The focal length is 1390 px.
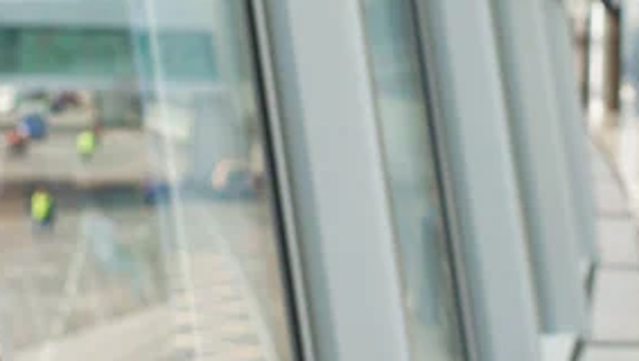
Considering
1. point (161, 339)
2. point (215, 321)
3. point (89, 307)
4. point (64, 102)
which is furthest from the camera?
point (64, 102)

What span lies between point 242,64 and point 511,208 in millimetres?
2730

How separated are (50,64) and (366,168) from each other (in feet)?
32.7

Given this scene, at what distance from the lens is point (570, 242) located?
8535mm

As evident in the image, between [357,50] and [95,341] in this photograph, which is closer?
[357,50]

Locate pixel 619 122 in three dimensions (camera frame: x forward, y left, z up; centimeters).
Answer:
(2956, -649, 124)

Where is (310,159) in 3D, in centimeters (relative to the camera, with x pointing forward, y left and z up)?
(360, 2, 6)

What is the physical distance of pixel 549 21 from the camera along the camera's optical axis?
11790 mm

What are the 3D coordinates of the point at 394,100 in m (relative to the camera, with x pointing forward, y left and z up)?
(5.85, -0.31, 0.34)

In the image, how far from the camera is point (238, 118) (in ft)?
12.9

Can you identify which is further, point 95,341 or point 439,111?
point 95,341

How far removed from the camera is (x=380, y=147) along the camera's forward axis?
11.5 feet

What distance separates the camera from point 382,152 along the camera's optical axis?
139 inches

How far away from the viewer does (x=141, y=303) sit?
12.0 m

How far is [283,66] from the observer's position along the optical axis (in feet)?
11.9

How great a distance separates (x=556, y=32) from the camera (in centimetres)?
1228

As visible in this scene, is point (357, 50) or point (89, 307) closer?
point (357, 50)

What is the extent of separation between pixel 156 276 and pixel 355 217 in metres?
8.53

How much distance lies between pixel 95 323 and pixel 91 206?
12.1 ft

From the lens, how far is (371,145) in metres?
3.51

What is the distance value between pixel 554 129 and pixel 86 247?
336 inches

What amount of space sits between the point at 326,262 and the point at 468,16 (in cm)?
274

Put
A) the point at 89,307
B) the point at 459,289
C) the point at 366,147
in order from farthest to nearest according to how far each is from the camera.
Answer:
the point at 89,307 → the point at 459,289 → the point at 366,147
